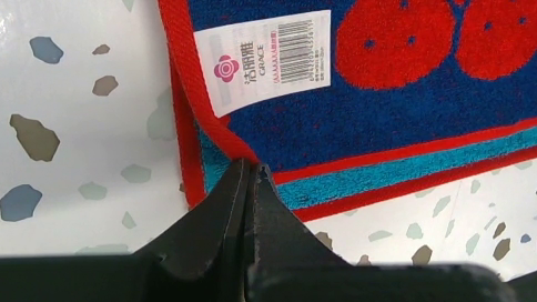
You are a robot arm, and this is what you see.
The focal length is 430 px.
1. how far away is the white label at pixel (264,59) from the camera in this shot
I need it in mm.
155mm
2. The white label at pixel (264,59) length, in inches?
1.9in
